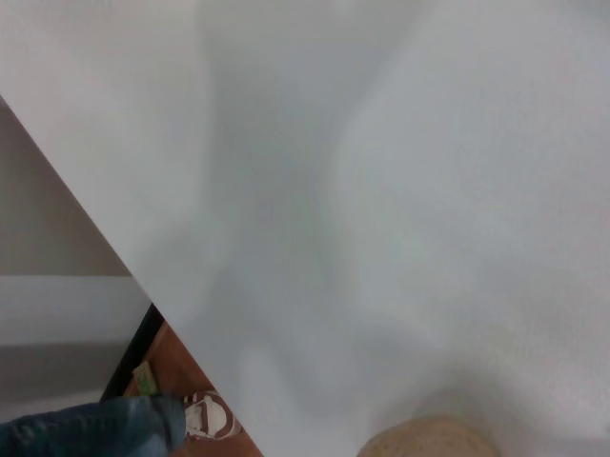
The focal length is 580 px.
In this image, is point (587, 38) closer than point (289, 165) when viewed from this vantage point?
Yes

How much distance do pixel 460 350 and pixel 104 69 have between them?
29.2 cm

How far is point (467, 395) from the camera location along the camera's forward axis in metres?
0.226

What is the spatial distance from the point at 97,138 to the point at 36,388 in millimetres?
1203

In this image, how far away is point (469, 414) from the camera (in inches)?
8.84

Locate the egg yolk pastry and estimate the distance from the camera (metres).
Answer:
(429, 441), 0.213 metres

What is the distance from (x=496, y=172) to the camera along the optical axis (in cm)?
22.5

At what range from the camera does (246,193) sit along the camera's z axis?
30.2 centimetres

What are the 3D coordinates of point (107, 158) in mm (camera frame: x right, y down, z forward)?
(-132, -46, 375)

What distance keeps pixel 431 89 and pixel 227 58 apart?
126 millimetres

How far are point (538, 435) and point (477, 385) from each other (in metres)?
0.027

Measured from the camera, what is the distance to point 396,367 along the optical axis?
244 millimetres

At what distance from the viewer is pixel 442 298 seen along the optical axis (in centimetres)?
23.4

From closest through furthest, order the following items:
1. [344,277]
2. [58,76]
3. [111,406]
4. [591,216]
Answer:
[591,216] → [344,277] → [58,76] → [111,406]

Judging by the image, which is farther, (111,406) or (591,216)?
(111,406)

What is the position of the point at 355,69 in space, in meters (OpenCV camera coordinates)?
(0.020, -0.074, 0.266)

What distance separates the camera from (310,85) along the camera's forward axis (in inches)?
11.07

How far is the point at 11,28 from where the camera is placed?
0.459 metres
